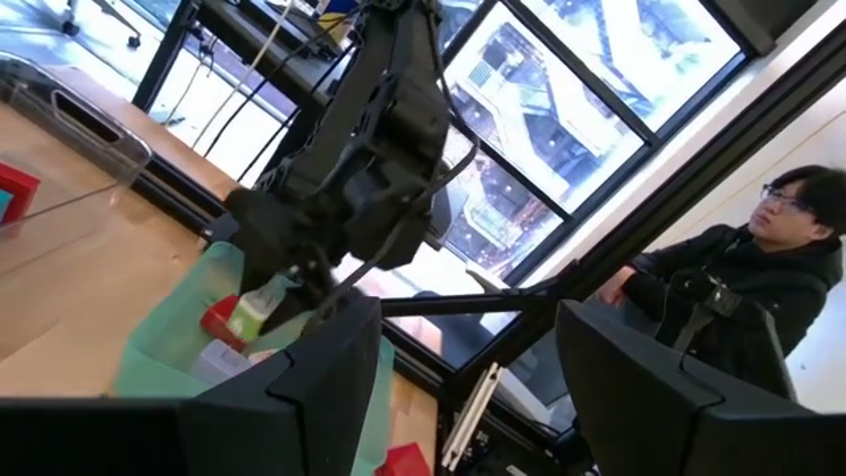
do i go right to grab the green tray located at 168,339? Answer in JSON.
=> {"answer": false}
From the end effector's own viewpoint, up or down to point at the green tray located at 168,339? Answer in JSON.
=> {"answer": "down"}
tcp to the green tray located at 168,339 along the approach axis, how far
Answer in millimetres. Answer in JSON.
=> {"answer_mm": 276}
